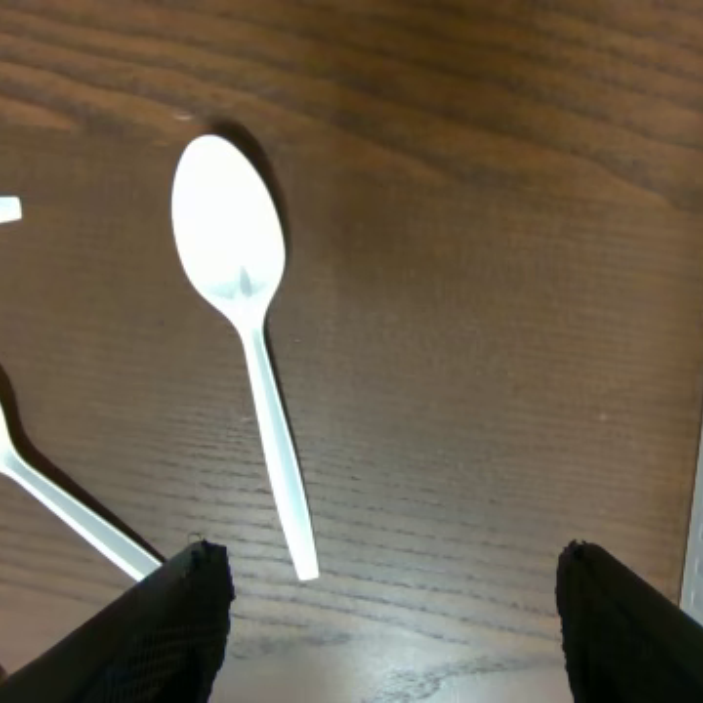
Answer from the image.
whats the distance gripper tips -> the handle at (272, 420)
0.153 m
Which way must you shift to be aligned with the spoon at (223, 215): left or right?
Left
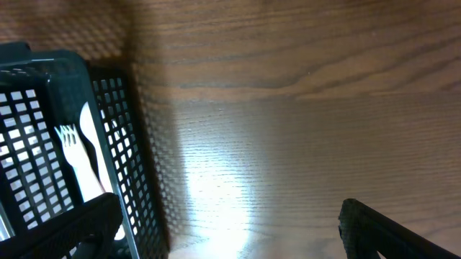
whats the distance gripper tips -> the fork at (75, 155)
0.254 m
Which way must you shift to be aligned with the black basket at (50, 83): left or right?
Left
